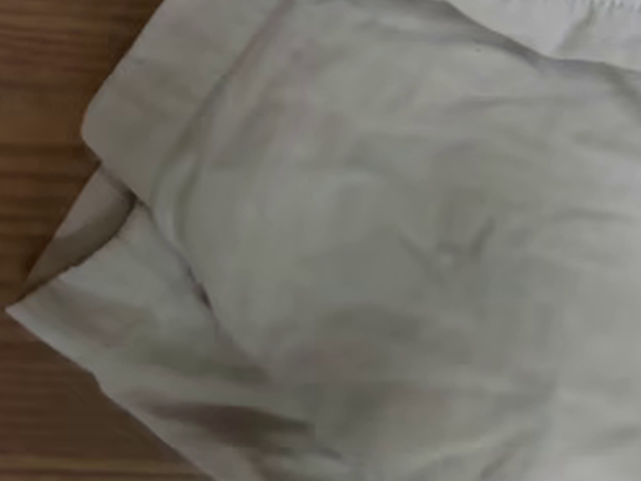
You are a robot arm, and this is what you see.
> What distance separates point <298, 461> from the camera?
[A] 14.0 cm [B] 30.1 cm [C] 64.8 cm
B
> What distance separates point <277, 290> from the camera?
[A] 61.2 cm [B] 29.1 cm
B
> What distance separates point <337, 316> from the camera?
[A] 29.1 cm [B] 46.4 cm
A
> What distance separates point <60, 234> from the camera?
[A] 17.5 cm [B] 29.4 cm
B
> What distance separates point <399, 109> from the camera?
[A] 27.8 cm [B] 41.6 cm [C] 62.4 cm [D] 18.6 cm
A
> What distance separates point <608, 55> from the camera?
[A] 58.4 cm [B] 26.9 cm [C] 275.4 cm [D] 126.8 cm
B
